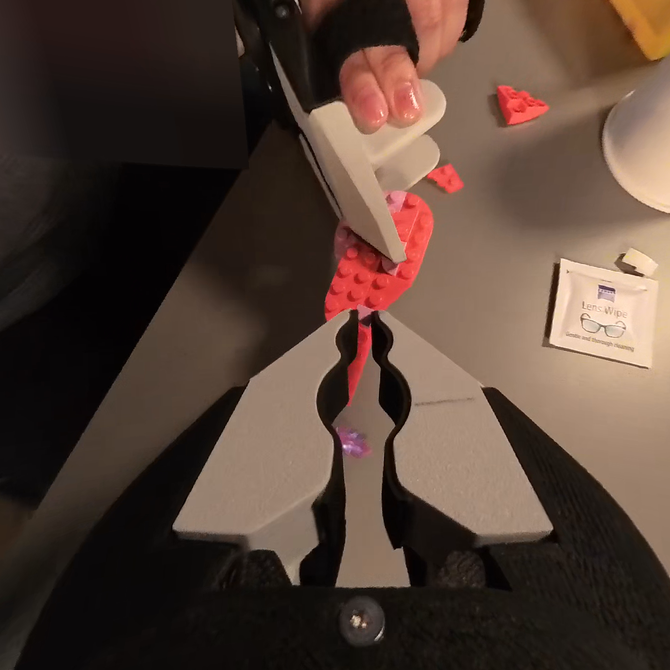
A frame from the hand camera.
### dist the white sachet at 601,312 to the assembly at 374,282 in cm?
Straight-line distance, the white sachet at 601,312 to the assembly at 374,282: 13.4 centimeters.

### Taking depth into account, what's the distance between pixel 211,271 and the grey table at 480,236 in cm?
The real-world distance between pixel 211,271 and the grey table at 480,236 is approximately 15.3 centimeters.

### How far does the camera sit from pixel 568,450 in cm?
The estimated depth of pixel 568,450 from the camera is 18.6 centimeters.

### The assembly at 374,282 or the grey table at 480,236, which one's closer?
Of the two, the grey table at 480,236 and the assembly at 374,282, the one nearest the camera is the assembly.

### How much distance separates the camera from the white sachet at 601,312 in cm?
The scene depth at the white sachet at 601,312 is 20.0 centimeters.

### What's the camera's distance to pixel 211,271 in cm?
Pixel 211,271 sits 22.7 centimeters from the camera.

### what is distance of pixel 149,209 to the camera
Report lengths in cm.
The camera sees pixel 149,209 at a depth of 34.0 centimeters.

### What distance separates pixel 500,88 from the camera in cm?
The range from the camera to pixel 500,88 is 23.8 centimeters.

